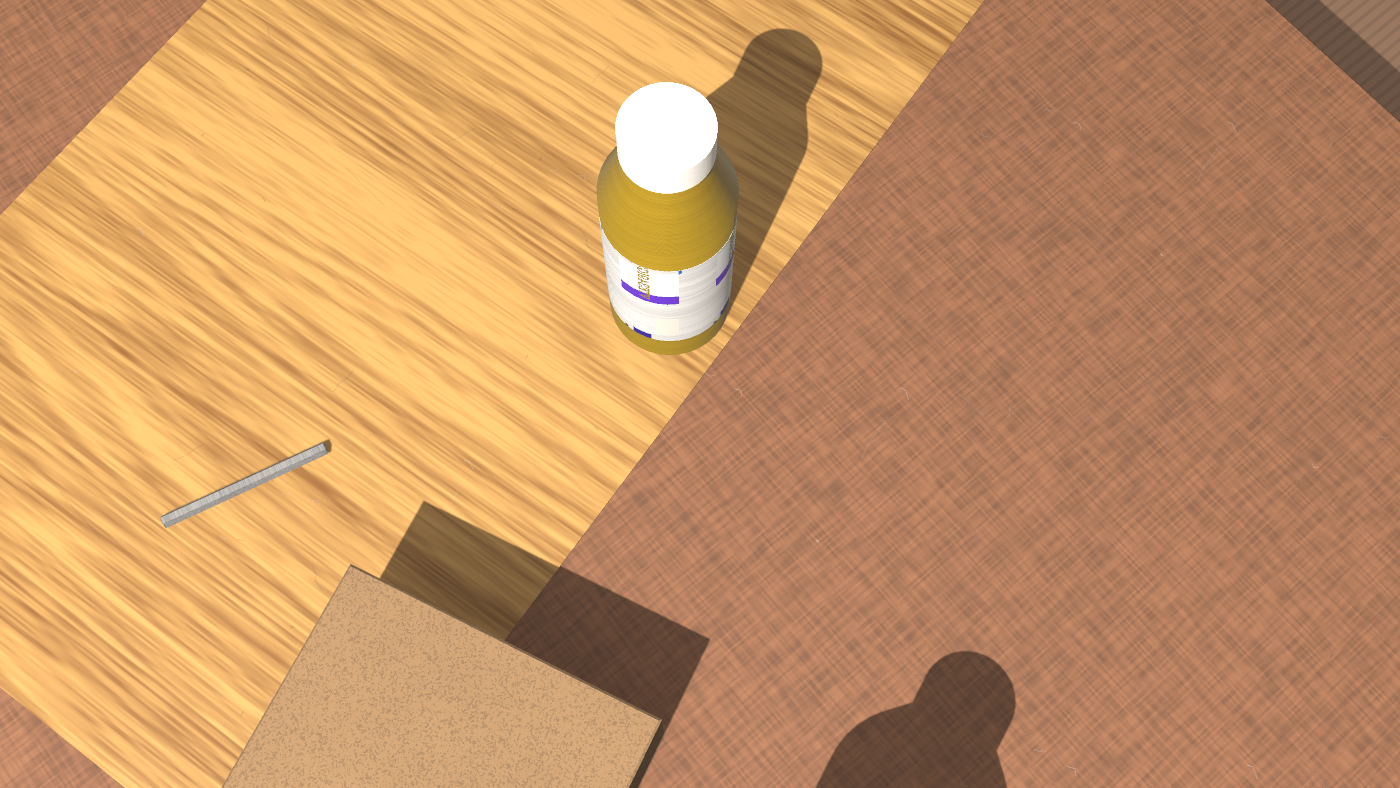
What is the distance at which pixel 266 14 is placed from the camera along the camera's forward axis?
1.883 ft

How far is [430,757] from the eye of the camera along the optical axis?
433mm

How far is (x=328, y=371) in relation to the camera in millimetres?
525

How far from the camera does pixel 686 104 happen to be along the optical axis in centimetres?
41.5

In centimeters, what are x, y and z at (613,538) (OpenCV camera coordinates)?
(-3.1, 5.2, 50.7)

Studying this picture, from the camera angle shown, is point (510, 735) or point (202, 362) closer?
point (510, 735)

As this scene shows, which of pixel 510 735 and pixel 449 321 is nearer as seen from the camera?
pixel 510 735

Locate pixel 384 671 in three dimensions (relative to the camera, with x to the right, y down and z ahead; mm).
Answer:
(-99, 87, 441)

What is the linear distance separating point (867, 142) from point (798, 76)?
4.0 cm

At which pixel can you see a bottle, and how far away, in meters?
[668, 220], 0.431 meters

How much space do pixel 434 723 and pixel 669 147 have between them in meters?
0.190

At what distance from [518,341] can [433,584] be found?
9.6 cm

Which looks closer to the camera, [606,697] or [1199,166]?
[606,697]

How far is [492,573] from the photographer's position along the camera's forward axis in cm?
50.1

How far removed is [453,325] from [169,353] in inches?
4.17

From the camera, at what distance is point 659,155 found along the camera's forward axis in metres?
0.409

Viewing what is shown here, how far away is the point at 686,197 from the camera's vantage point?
42.6cm

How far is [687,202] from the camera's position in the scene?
427 mm
